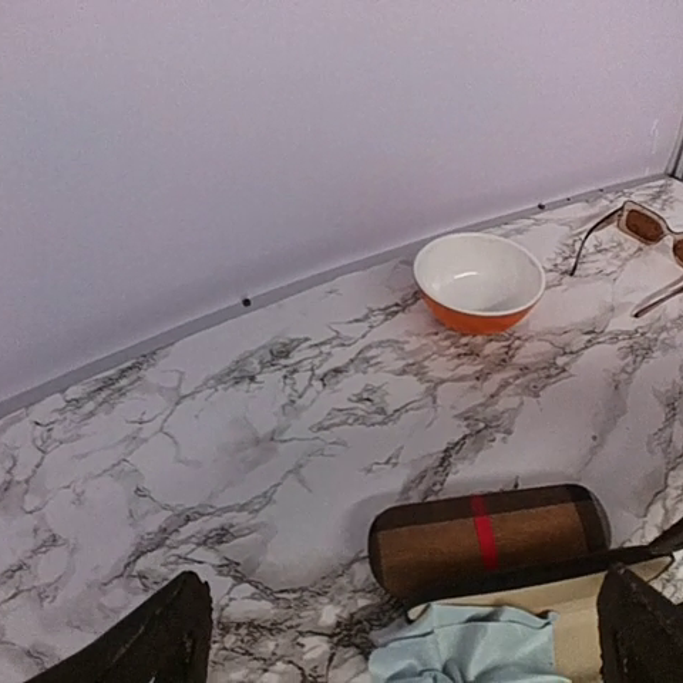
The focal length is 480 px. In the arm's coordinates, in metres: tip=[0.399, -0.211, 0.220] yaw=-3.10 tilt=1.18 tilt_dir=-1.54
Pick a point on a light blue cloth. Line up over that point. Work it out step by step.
Light blue cloth: at (457, 643)
Where the gripper would land: (400, 673)
Gap right in the picture: about 0.034 m
Gap up in the picture: about 0.017 m
Picture right, in the arm's axes = (cos(yaw), sin(yaw)) = (cos(-3.10), sin(-3.10)) = (-0.999, -0.042)
Picture up, in the arm's axes = (-sin(yaw), cos(yaw)) = (0.042, -0.999)
Move = gap right * picture right + gap up * picture up = 0.034 * (-0.999, -0.042) + 0.017 * (0.042, -0.999) = (-0.033, -0.018) m
New position = tip + move = (0.399, -0.211) + (-0.033, -0.018) = (0.366, -0.229) m
Distance to move = sqrt((-0.033)^2 + (-0.018)^2) = 0.038 m
Already lined up (within 0.02 m)? 0.038 >= 0.02, so no
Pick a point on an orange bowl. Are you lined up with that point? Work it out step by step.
Orange bowl: at (480, 281)
Where the gripper would land: (400, 673)
Gap right in the picture: about 0.079 m
Gap up in the picture: about 0.337 m
Picture right, in the arm's axes = (cos(yaw), sin(yaw)) = (cos(-3.10), sin(-3.10)) = (-0.999, -0.042)
Picture up, in the arm's axes = (-sin(yaw), cos(yaw)) = (0.042, -0.999)
Move = gap right * picture right + gap up * picture up = 0.079 * (-0.999, -0.042) + 0.337 * (0.042, -0.999) = (-0.065, -0.340) m
New position = tip + move = (0.399, -0.211) + (-0.065, -0.340) = (0.334, -0.551) m
Distance to move = sqrt((-0.065)^2 + (-0.340)^2) = 0.346 m
Lined up (within 0.02 m)? 0.346 >= 0.02, so no
